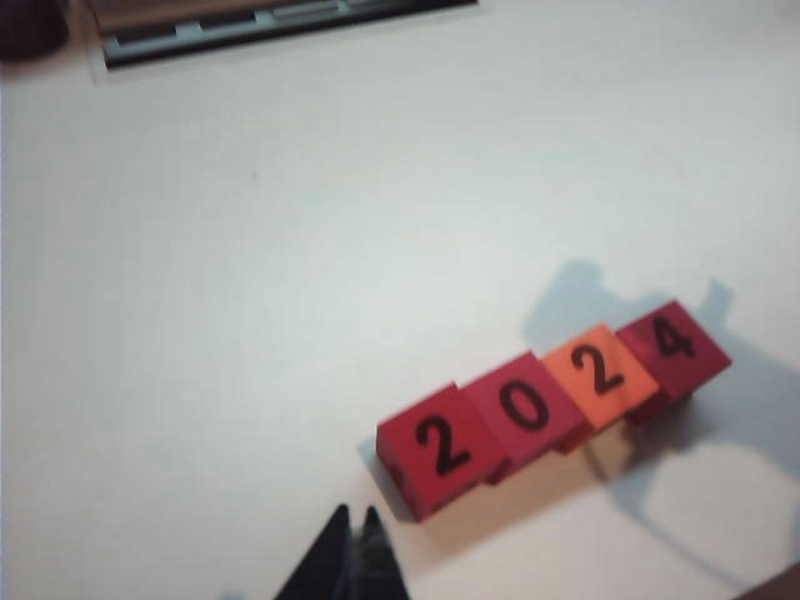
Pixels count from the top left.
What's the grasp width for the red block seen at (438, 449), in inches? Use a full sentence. Width-wise, the red block seen at (438, 449) comes in at 2.3 in.
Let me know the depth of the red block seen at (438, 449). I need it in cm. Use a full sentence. The range from the camera to the red block seen at (438, 449) is 29.6 cm.
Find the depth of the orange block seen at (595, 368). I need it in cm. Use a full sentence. In this image, the depth of the orange block seen at (595, 368) is roughly 33.0 cm.
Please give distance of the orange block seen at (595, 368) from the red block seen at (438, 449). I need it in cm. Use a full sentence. The estimated distance from the red block seen at (438, 449) to the orange block seen at (595, 368) is 10.6 cm.
